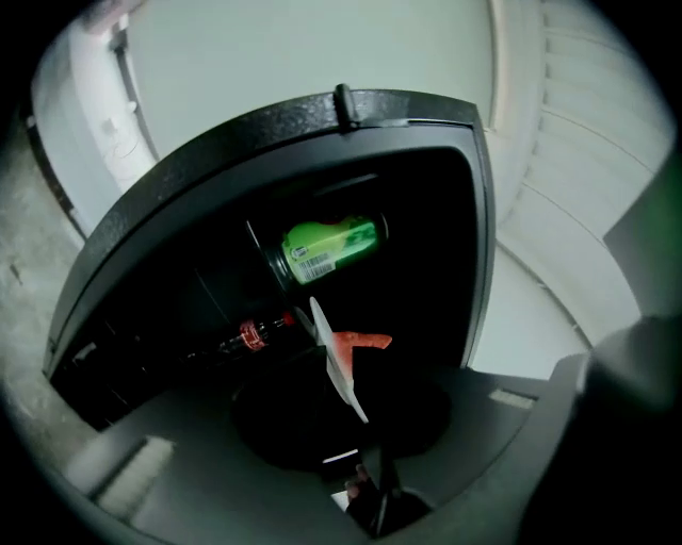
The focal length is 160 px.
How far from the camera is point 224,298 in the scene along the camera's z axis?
0.293 meters

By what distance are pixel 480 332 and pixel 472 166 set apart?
17.8cm

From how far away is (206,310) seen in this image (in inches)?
11.22

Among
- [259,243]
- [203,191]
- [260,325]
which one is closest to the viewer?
[203,191]

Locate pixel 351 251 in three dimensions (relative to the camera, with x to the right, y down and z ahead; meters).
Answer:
(0.010, -0.018, 0.161)

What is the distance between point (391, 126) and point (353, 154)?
25 mm

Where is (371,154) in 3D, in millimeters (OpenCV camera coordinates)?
(13, -51, 62)

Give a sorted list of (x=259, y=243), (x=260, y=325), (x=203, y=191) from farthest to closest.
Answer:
(x=260, y=325) → (x=259, y=243) → (x=203, y=191)

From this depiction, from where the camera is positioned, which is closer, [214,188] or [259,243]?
[214,188]

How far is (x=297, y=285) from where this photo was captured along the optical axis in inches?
6.40

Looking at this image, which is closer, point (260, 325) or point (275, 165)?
point (275, 165)

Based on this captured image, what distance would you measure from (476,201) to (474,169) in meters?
0.022

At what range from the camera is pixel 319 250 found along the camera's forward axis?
0.145 m

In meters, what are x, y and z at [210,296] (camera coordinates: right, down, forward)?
(-0.274, 0.056, 0.282)

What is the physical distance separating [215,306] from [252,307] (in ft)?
0.265

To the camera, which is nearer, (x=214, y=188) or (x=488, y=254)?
(x=214, y=188)

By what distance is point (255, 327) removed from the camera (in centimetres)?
23.5

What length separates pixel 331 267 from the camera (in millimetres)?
161

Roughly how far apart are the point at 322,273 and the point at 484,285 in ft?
0.511

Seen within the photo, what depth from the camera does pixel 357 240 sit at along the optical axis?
15.6 centimetres

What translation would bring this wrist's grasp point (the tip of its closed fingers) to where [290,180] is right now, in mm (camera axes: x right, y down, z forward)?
(-28, -89, -52)

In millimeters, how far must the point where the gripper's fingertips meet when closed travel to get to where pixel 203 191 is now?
121

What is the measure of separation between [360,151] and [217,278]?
13.65 inches

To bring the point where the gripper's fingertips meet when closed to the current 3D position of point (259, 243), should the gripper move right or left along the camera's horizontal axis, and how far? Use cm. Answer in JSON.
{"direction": "left", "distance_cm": 6.0}

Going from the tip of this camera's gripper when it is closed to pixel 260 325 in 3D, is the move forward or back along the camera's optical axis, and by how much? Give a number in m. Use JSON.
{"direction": "forward", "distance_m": 0.131}

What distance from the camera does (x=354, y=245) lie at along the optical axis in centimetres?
15.8

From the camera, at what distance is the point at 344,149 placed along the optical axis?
0.058 meters
